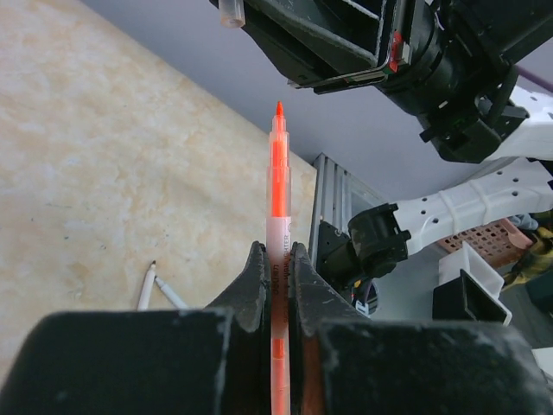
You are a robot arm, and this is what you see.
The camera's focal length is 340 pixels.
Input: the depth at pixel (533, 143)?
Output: 320 millimetres
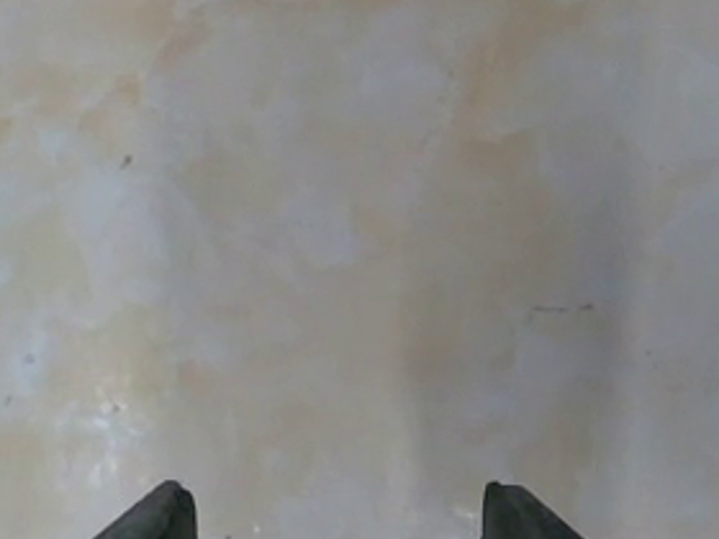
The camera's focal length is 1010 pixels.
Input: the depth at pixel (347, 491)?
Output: 221 millimetres
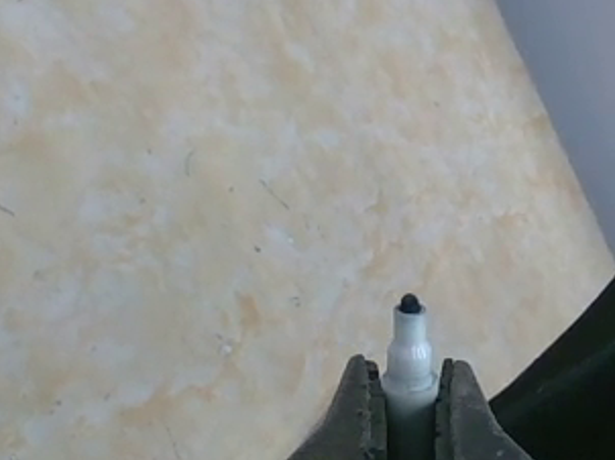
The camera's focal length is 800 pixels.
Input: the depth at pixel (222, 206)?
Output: 437 millimetres
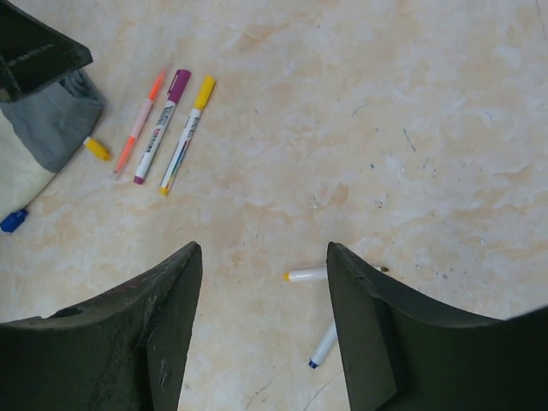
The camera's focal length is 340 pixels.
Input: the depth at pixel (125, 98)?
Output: 409 millimetres
